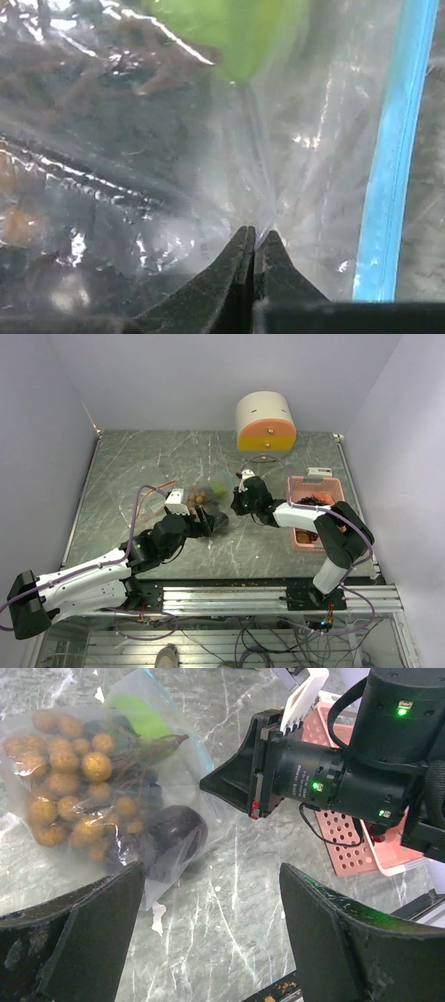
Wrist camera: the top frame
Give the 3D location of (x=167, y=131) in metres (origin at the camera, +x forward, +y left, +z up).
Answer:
(0.198, 0.022, 0.014)

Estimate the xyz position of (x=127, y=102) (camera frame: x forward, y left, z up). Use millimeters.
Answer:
(205, 40, 27)

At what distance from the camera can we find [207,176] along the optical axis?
7.60 inches

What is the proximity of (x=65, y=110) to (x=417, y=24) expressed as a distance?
15.0 centimetres

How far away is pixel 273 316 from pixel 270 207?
0.15 meters

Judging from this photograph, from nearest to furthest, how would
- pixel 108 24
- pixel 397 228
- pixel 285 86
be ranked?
pixel 397 228
pixel 285 86
pixel 108 24

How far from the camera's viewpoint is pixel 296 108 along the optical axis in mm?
183

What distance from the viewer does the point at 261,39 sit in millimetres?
184

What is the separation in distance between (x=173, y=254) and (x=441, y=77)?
12.6 cm

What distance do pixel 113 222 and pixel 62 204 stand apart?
0.03 meters

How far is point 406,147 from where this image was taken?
0.537 feet

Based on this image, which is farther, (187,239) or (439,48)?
(187,239)

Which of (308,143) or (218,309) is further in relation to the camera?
(308,143)

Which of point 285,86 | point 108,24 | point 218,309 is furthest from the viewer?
point 108,24

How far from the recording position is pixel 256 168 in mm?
186

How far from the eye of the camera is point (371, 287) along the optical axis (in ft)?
0.54

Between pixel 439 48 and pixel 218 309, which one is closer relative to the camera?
pixel 218 309

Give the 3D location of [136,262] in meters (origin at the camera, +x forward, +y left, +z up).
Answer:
(0.203, 0.036, -0.041)

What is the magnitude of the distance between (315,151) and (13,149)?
0.448ft

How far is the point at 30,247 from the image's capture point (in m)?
0.22

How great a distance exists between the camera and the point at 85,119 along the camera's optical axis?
212mm

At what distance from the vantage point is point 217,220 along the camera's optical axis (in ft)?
0.62

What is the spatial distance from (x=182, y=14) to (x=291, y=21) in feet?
0.14
